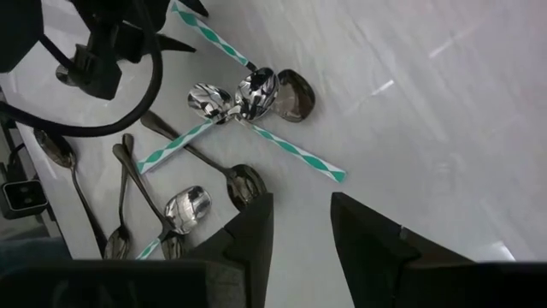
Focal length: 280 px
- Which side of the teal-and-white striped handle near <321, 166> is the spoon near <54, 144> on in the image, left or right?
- Left.
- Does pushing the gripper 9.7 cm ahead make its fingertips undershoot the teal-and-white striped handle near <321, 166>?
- Yes.
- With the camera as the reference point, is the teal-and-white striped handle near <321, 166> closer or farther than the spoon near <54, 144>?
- Closer.
